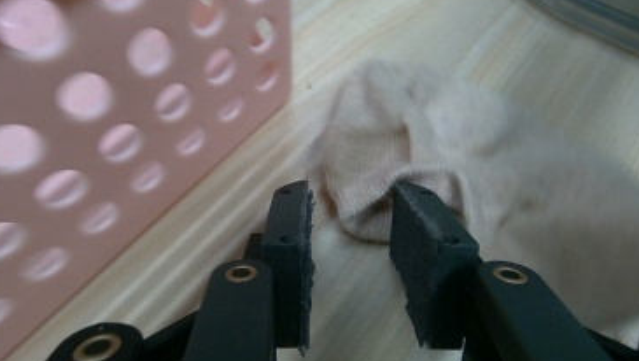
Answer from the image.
the point at (149, 254) camera depth = 0.111m
the point at (408, 79) depth value = 0.144m
greater camera distance (the point at (491, 107), the point at (30, 92)) = the point at (491, 107)
more distant: the point at (569, 207) or the point at (300, 174) = the point at (300, 174)
the point at (319, 251) observed depth = 0.113m
line length the point at (149, 254) to the point at (408, 79) = 0.108m
the point at (319, 251) → the point at (569, 207) length = 0.070m
estimated 3D distance, the point at (300, 174) to the point at (30, 92) = 0.077m
